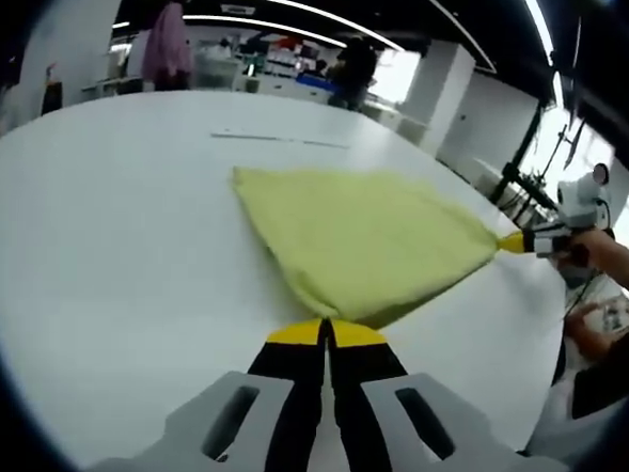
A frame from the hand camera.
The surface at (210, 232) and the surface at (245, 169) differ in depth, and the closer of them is the surface at (210, 232).
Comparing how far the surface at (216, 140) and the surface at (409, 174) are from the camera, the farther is the surface at (409, 174).
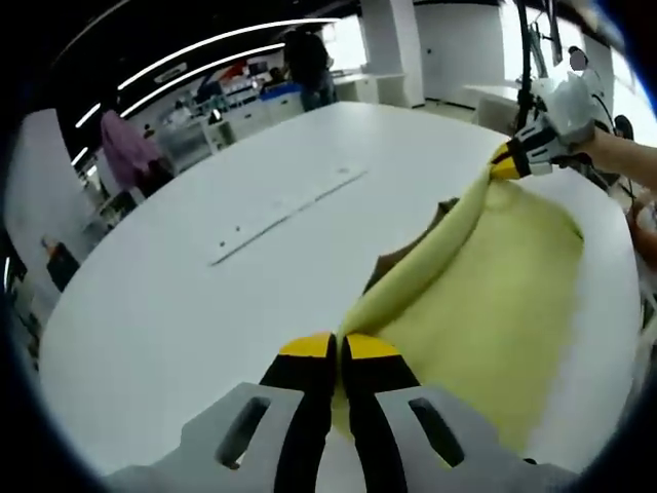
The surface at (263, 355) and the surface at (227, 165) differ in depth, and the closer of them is the surface at (263, 355).
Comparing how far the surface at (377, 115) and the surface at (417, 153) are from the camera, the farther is the surface at (377, 115).
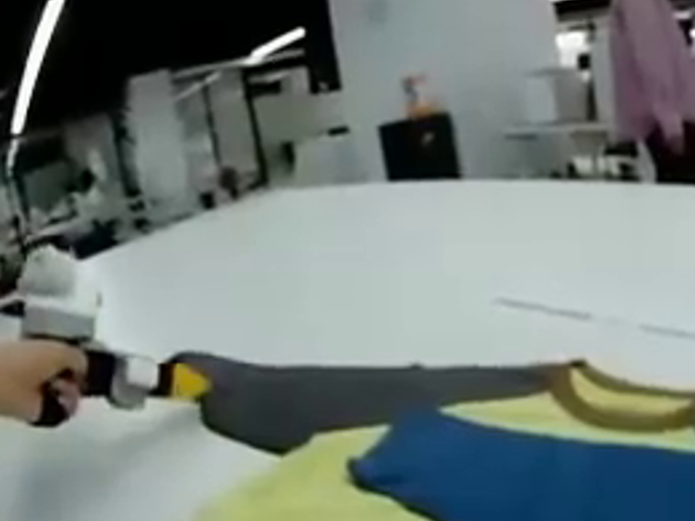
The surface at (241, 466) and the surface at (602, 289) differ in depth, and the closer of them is the surface at (241, 466).
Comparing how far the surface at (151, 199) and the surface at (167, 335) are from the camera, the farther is the surface at (151, 199).
